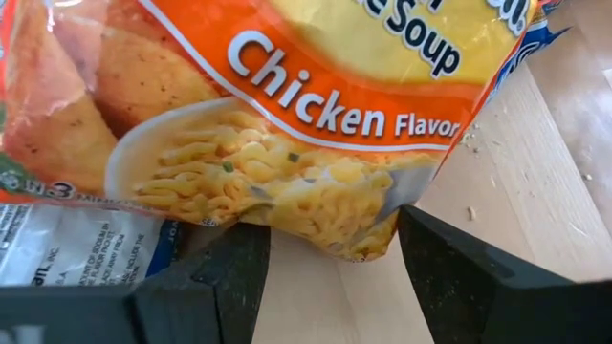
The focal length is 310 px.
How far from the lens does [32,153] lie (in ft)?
0.226

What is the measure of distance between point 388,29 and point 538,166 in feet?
0.458

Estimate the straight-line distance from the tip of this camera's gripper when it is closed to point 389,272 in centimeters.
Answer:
4.5

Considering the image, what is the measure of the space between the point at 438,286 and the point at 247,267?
50 mm

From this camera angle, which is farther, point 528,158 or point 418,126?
point 528,158

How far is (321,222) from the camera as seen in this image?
8.7cm

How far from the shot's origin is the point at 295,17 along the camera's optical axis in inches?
2.60

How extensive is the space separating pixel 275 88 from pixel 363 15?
26mm

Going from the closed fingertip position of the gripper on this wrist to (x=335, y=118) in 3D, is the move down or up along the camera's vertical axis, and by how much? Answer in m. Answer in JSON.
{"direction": "up", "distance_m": 0.032}

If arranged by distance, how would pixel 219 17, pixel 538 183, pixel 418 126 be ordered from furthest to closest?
pixel 538 183, pixel 418 126, pixel 219 17

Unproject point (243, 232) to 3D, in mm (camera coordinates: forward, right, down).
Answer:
(82, -16, 16)

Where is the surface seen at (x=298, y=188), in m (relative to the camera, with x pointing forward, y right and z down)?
(0.082, -0.002, 0.005)

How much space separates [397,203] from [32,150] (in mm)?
95

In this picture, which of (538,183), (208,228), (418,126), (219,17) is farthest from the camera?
(538,183)

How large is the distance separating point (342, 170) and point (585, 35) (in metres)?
0.210

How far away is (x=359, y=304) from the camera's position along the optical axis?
0.130 metres

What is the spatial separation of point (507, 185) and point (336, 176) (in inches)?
4.72

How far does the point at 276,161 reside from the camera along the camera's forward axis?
0.078 metres

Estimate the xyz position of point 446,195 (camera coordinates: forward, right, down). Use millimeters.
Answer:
(149, 68, 12)

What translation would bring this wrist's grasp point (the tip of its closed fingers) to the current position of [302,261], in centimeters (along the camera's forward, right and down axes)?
(2.3, -1.2, 2.0)

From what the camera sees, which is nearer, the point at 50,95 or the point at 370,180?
the point at 50,95

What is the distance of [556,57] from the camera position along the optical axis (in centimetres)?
18.1

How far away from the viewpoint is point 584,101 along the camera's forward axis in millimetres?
176

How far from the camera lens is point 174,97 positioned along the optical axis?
0.223 ft

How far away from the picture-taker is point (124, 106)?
0.220 ft

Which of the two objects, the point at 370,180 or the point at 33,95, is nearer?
the point at 33,95

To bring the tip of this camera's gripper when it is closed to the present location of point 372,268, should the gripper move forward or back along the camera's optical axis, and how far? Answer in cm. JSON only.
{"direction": "forward", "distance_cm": 2.5}
